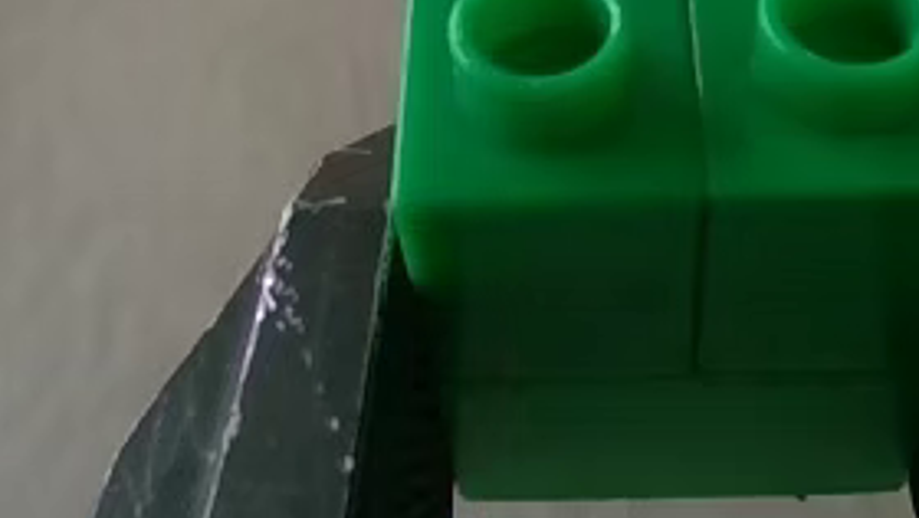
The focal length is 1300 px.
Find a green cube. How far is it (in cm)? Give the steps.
Position in the image: (549, 165)
Opposite edges: (405, 78), (690, 78)
Apparent size = 690 - 405 = 285 px
Real size ≈ 1.6 cm
Distance from the camera = focal length · real size / apparent size = 1300 · 1.6 / 285 = 7.3 cm
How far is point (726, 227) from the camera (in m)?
0.069
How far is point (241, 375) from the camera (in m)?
0.066
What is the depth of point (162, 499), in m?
0.062
